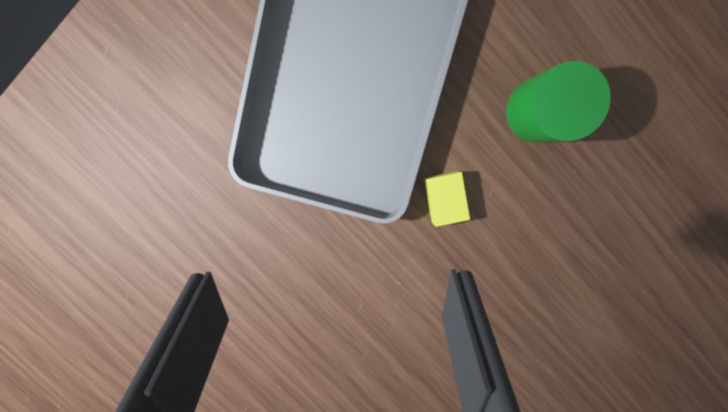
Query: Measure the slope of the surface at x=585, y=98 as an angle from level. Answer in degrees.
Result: About 0°.
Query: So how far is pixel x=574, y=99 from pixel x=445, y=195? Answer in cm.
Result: About 11.3 centimeters.
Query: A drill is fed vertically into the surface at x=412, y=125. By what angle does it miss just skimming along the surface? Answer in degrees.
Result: About 90°.
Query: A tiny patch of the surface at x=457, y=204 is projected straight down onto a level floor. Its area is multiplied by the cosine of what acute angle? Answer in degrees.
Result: About 0°.
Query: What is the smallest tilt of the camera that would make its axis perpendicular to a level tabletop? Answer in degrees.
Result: About 9°.
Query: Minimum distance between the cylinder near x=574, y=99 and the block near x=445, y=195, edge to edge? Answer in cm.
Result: About 5.7 centimeters.
